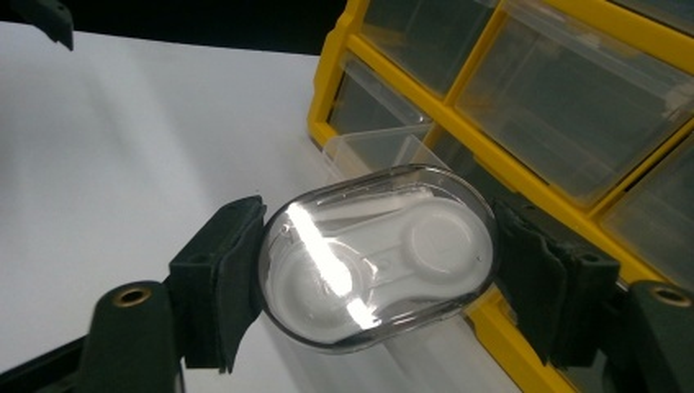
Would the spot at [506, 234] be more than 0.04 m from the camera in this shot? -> Yes
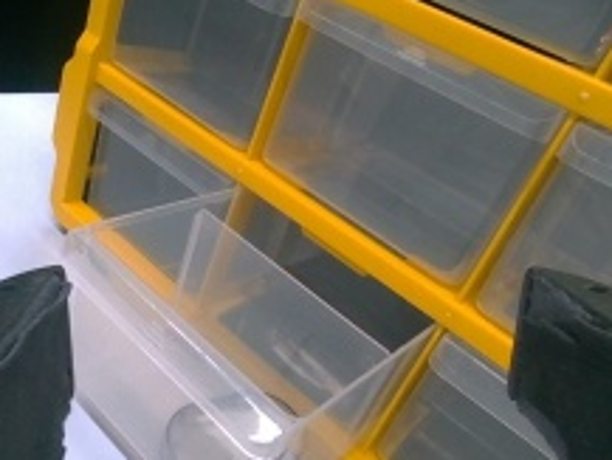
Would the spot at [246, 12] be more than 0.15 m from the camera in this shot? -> Yes
